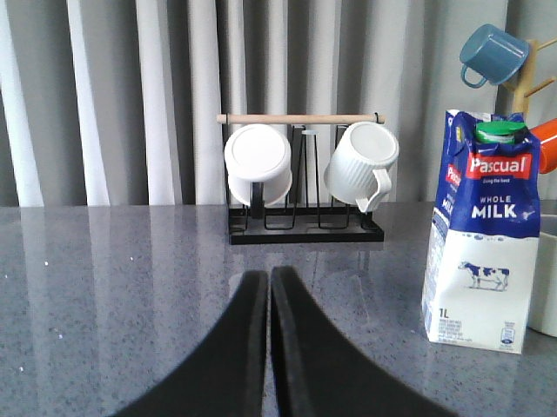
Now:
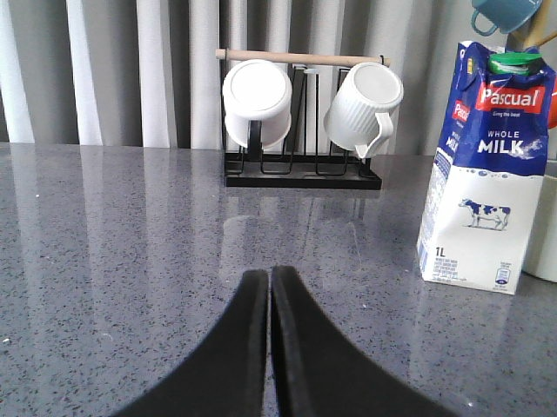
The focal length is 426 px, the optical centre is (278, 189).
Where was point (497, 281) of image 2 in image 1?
[502, 341]
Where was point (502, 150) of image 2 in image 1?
[496, 215]
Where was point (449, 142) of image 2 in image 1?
[445, 203]
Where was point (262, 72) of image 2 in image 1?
[262, 136]
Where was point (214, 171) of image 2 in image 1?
[219, 228]
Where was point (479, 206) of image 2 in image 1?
[479, 268]
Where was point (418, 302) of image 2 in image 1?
[424, 366]
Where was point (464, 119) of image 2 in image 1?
[457, 183]
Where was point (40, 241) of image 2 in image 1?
[49, 313]
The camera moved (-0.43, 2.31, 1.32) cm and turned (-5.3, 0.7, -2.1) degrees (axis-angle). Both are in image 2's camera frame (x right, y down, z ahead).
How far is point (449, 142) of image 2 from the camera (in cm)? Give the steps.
In image 1: (445, 203)
Lens distortion: small
With the camera's turn undone = (445, 203) rotated by (5.3, -0.7, 2.1) degrees = (439, 170)
Parallax in y = 170 − 142 = 28 px
Pixels from centre = 170 − 189 = -19 px
Depth = (focal length × move down − pixels from centre × move ahead) ÷ parallax = (426 × 2.31 − (-19) × 1.32) ÷ 28 = (984.06 − (-25.08)) ÷ 28 = 1009.14 ÷ 28 = 36.0 cm
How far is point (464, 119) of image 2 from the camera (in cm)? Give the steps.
In image 1: (457, 183)
Lens distortion: small
With the camera's turn undone = (457, 183) rotated by (5.3, -0.7, 2.1) degrees = (453, 150)
Parallax in y = 150 − 119 = 31 px
Pixels from centre = 150 − 189 = -39 px
Depth = (focal length × move down − pixels from centre × move ahead) ÷ parallax = (426 × 2.31 − (-39) × 1.32) ÷ 31 = (984.06 − (-51.48)) ÷ 31 = 1035.54 ÷ 31 = 33.4 cm
